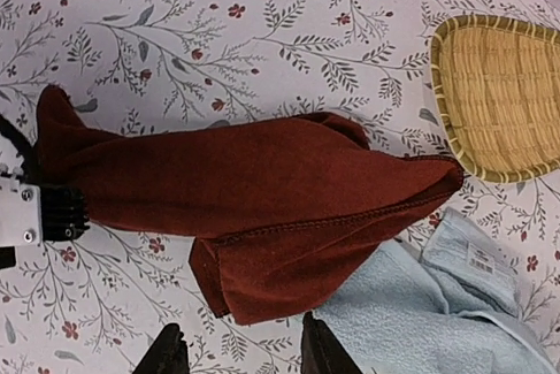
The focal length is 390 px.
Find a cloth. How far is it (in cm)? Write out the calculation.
Location: (286, 201)
Opposite edges: (233, 317), (252, 123)
Apparent size = √((252 - 233)² + (317 - 123)²) = 195 px
True size ≈ 16.0 cm
Depth = focal length × true size / apparent size = 390 × 16.0 / 195 = 32.0 cm
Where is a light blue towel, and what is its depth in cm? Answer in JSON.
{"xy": [435, 322], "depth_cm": 24.9}
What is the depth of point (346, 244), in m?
0.299
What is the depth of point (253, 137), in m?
0.320
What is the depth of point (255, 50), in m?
0.367
